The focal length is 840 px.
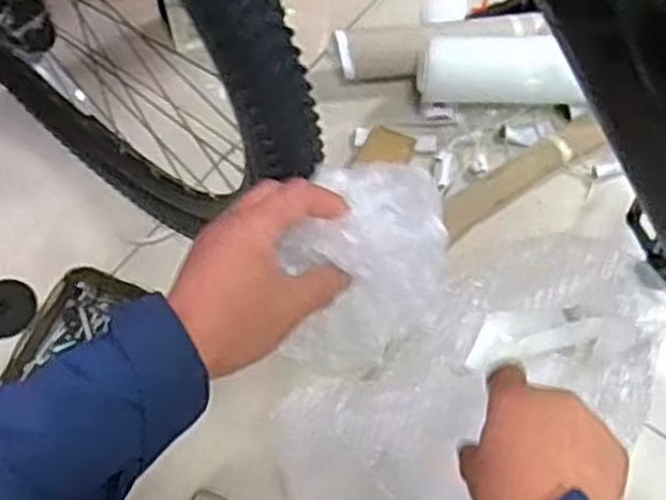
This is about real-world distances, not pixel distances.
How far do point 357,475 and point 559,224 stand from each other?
14.98 inches

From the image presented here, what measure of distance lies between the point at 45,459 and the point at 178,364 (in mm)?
94

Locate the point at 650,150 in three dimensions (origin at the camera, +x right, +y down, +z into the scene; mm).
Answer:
(160, -50, 424)

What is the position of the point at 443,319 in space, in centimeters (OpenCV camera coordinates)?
(9.1, 5.7, 68.9)

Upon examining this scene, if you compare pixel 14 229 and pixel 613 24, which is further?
pixel 14 229

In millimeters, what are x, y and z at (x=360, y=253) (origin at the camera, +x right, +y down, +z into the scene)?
(16, 2, 487)

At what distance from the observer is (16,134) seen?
976 mm

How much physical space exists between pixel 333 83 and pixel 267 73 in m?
0.54

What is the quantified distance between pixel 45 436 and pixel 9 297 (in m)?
0.57

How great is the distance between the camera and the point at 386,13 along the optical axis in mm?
1094

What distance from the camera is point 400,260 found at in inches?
18.77

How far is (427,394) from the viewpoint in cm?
70.7

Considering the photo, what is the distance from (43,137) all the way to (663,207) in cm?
74.4

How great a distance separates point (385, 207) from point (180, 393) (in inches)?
6.69

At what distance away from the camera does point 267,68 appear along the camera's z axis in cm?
48.9

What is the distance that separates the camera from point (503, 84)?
3.012 feet

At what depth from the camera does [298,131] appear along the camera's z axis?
0.53 metres

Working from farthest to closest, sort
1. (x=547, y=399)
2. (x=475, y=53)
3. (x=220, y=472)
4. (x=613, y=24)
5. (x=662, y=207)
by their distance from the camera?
(x=475, y=53), (x=220, y=472), (x=547, y=399), (x=662, y=207), (x=613, y=24)

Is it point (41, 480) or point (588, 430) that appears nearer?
point (41, 480)

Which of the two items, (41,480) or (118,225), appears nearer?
(41,480)

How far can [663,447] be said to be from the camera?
852mm

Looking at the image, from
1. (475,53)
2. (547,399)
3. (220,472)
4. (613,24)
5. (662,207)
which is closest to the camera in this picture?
(613,24)

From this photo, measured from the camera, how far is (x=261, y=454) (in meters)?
0.83
